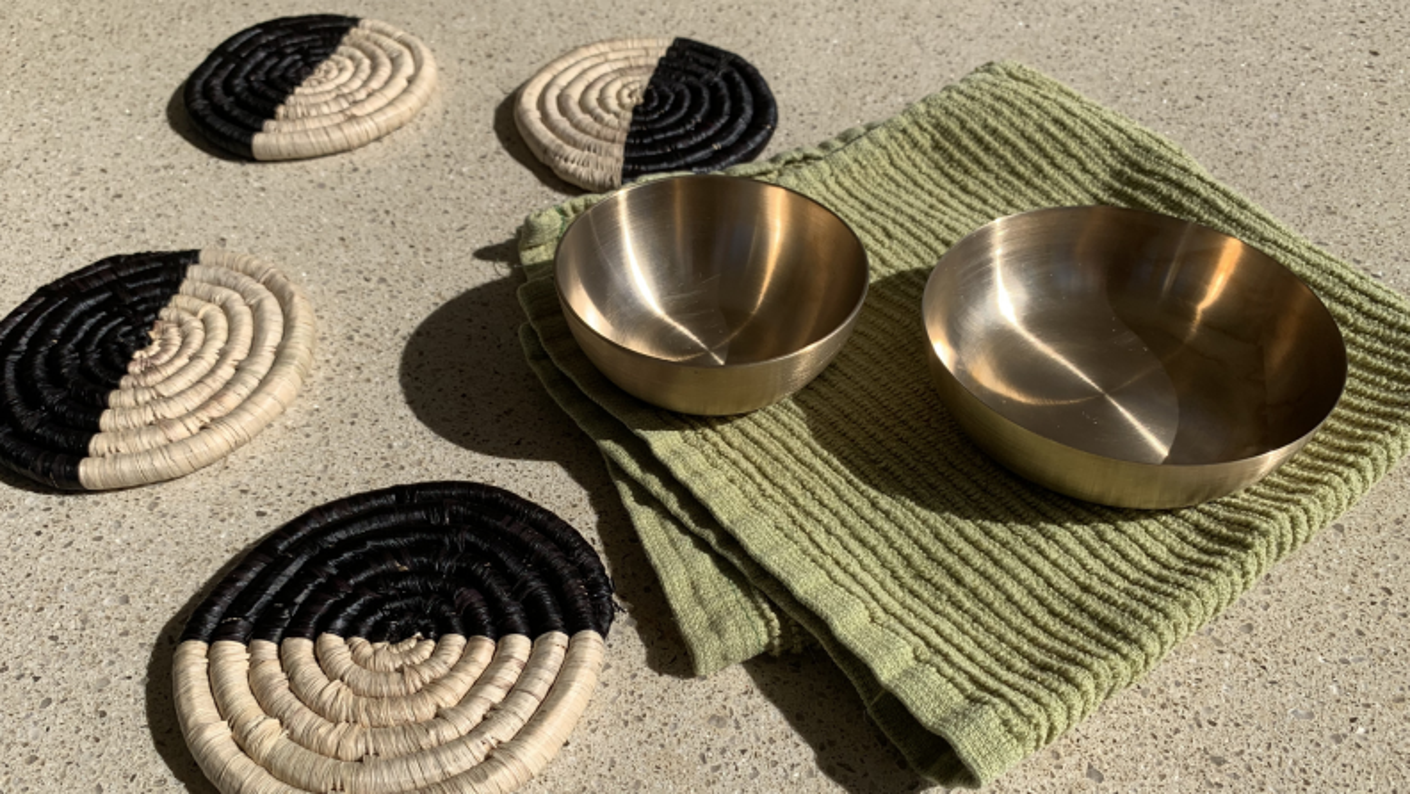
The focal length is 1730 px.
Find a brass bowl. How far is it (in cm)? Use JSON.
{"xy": [1129, 353], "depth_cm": 59.7}
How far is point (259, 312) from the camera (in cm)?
62.1
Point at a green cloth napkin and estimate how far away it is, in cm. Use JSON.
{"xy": [912, 492], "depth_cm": 55.7}
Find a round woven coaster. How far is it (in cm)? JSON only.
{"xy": [645, 111], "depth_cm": 71.3}
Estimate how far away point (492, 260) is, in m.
0.67
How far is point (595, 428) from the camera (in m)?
0.58
